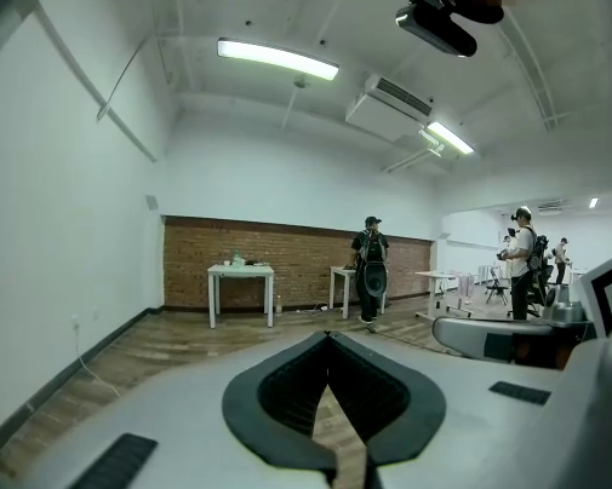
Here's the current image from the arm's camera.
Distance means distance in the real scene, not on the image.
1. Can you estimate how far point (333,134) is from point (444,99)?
Approx. 2.03 metres.
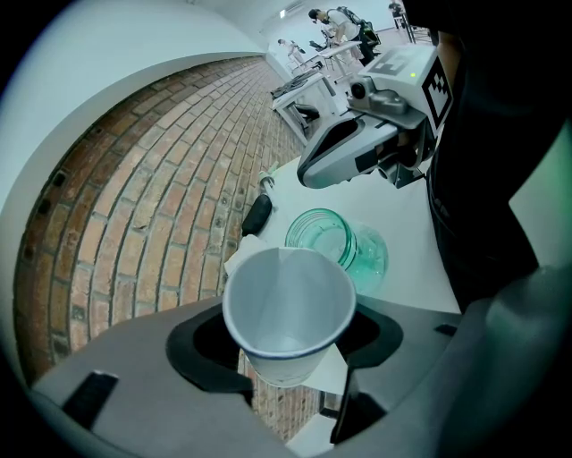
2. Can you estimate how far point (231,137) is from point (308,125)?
Approx. 1.98 metres.
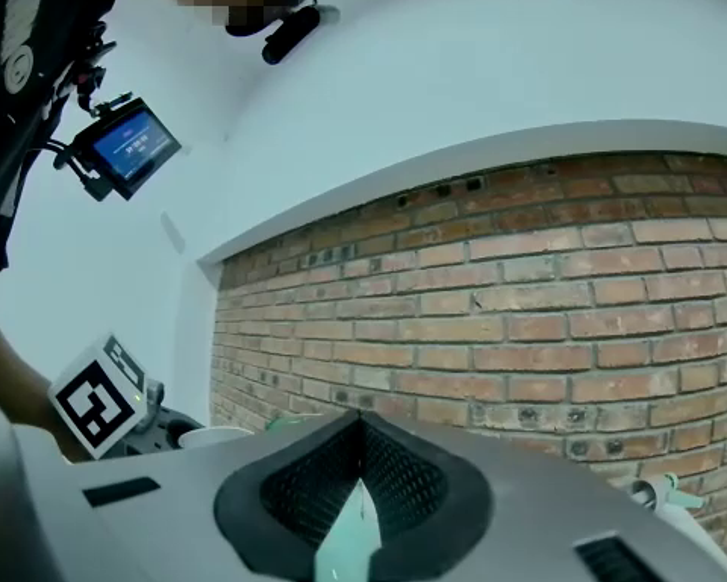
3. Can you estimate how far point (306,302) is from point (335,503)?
Approx. 0.68 metres.
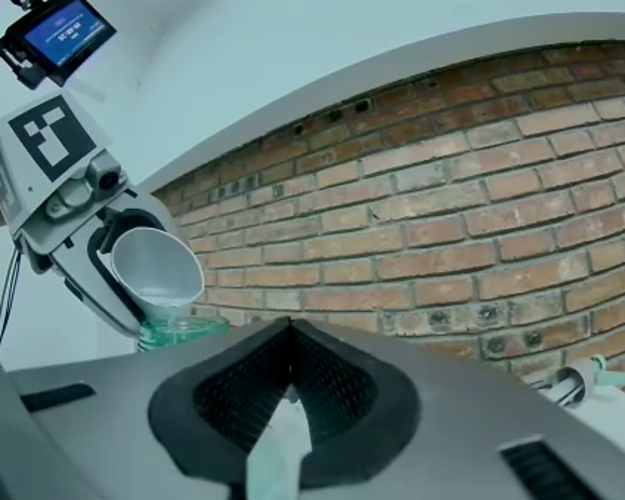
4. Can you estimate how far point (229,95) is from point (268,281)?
Approx. 0.57 metres.
